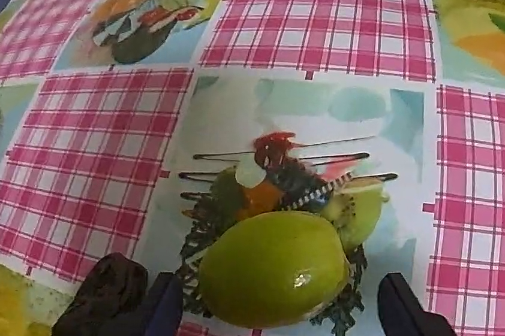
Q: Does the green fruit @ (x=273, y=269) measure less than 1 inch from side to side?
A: No.
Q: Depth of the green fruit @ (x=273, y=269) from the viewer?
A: Roughly 4.3 inches.
